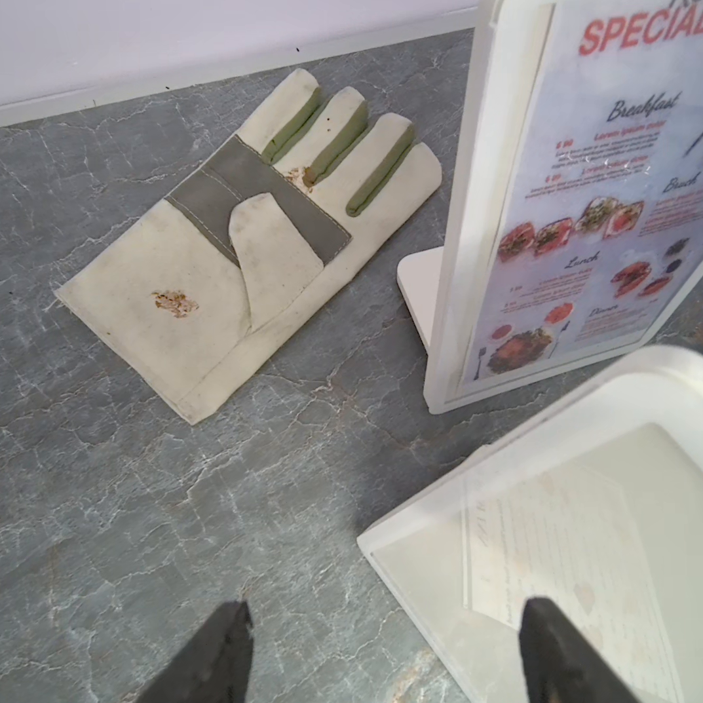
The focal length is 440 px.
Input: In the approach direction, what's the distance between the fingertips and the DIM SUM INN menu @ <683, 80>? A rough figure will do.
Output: About 11 centimetres.
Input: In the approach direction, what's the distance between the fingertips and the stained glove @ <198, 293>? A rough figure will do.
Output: About 23 centimetres.
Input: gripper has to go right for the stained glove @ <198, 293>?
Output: No.
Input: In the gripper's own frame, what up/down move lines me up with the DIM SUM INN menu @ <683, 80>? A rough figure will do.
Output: Up by 10 centimetres.
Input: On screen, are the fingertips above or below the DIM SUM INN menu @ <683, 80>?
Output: Below.
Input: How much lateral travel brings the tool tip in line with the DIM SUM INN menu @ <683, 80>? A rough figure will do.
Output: Right by 10 centimetres.
